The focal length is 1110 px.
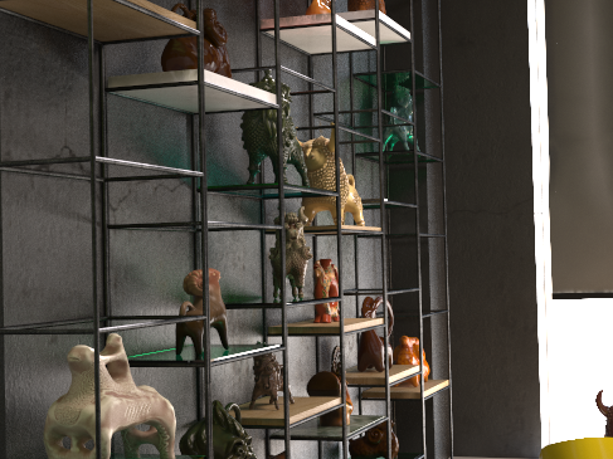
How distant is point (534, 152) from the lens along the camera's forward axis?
5.22 m

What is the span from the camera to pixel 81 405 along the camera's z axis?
2.32 meters

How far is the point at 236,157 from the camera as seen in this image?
3.50 meters

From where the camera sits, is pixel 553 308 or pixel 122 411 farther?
pixel 553 308

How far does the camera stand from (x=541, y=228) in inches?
211

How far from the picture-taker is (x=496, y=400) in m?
5.21

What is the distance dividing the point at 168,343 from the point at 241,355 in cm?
29

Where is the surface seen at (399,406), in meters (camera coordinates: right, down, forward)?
(0.43, 0.81, 5.07)

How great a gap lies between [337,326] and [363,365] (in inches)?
27.1

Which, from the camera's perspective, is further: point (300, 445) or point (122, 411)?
point (300, 445)

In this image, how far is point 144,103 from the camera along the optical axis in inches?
116

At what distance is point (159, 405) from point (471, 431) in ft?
9.86

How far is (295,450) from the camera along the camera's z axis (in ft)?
12.8

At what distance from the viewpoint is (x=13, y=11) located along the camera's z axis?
94.4 inches

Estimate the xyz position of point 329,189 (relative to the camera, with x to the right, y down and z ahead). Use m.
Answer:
(0.08, -0.13, 3.72)

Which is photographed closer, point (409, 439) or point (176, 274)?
point (176, 274)

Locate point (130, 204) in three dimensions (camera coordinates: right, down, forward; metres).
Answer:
(-0.45, -0.06, 2.86)

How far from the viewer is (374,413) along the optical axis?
15.7 ft

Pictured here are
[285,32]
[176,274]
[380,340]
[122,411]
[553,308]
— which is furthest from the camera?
[553,308]

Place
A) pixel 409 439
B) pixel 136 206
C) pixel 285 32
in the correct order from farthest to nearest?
pixel 409 439, pixel 285 32, pixel 136 206

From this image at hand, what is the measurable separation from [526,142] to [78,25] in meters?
3.05

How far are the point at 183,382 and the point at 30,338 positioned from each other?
2.42ft

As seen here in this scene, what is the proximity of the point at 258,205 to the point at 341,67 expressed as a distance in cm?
109
